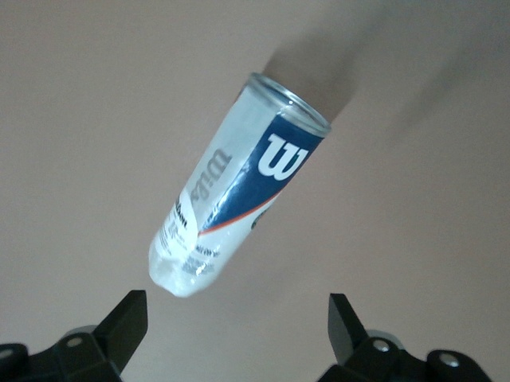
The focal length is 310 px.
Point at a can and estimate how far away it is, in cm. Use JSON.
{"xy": [269, 131], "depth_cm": 21.5}
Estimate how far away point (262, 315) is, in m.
0.383
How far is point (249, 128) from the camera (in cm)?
22.0
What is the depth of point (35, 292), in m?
0.437
